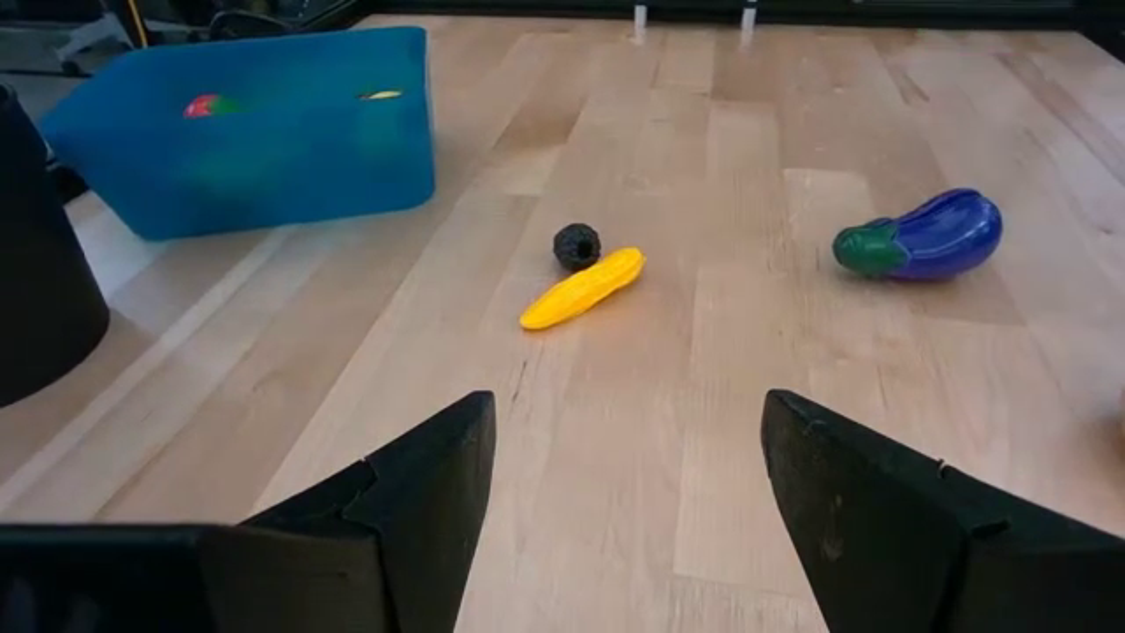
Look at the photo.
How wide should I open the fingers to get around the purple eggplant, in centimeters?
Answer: 3.1 centimetres
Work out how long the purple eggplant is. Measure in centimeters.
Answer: 6.6 centimetres
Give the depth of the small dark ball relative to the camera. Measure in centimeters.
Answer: 26.4 centimetres
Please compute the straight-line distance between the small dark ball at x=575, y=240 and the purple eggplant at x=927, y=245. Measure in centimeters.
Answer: 15.3 centimetres
